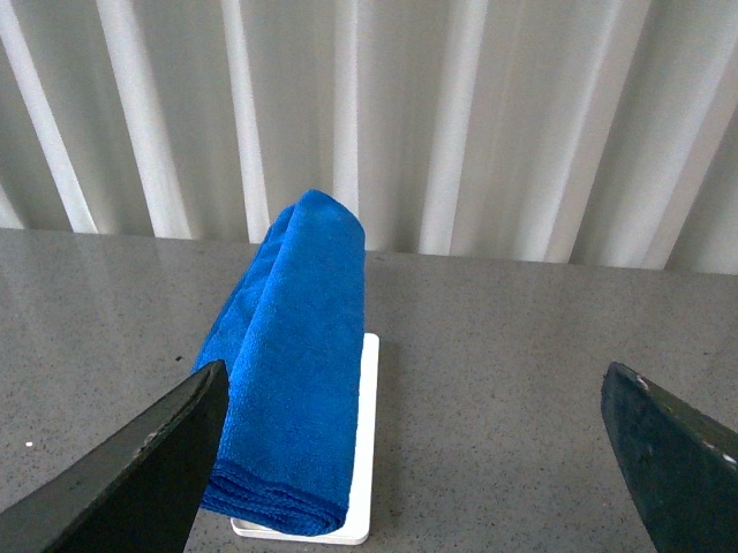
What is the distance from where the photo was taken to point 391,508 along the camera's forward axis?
36.0 cm

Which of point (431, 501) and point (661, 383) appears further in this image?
point (661, 383)

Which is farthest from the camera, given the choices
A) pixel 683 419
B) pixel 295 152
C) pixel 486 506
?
pixel 295 152

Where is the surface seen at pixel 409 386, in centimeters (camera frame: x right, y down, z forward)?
(4.3, 10.7, 47.8)

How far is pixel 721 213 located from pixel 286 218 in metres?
0.67

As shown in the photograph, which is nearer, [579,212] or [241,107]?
[241,107]

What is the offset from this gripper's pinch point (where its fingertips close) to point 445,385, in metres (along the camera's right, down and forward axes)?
(0.072, 0.085, 0.380)

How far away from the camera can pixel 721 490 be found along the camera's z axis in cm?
7.0

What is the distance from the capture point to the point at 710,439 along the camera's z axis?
7.4 cm

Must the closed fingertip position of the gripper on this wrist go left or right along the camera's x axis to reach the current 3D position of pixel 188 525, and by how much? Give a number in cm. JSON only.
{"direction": "left", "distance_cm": 4.2}

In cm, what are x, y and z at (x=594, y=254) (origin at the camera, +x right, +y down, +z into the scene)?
(37.4, -5.0, 75.5)

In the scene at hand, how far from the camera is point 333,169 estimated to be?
67.8 centimetres

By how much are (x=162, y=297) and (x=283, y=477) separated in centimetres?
43.9

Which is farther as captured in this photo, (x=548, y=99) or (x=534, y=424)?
(x=548, y=99)

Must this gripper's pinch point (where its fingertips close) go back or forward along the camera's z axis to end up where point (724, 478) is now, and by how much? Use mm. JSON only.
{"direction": "back", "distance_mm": 32}

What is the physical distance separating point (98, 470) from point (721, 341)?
699 millimetres

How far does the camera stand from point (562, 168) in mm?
644

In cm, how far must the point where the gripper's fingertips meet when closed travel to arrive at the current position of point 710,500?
5.6

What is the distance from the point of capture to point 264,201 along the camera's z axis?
0.69 meters

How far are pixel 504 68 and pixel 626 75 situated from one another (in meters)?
0.16

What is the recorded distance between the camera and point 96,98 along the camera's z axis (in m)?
0.66

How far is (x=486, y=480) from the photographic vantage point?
0.39 m

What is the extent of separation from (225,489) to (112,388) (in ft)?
0.97

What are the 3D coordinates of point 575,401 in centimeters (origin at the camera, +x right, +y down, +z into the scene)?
(21.3, 12.1, 46.9)

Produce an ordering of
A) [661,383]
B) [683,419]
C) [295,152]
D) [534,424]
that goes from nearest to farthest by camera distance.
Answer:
[683,419], [534,424], [661,383], [295,152]

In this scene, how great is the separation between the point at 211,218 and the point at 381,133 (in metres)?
0.32

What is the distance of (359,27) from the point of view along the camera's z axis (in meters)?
0.54
